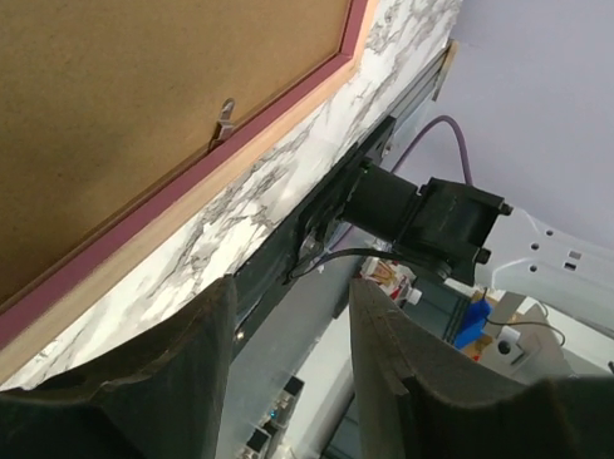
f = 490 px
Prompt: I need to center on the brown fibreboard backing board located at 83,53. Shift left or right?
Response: Confirmed: left.

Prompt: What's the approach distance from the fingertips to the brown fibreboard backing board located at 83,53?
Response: 2.1 centimeters.

